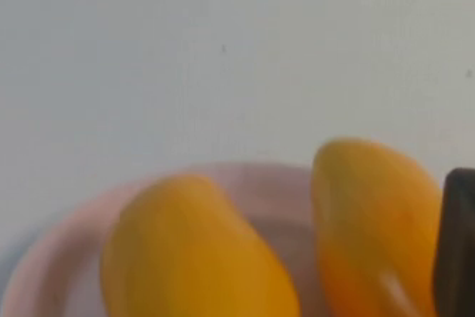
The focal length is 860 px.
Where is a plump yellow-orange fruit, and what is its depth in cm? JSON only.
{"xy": [198, 296], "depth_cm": 26.5}
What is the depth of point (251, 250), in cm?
28.6
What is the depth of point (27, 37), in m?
0.59
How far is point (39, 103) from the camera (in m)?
0.51
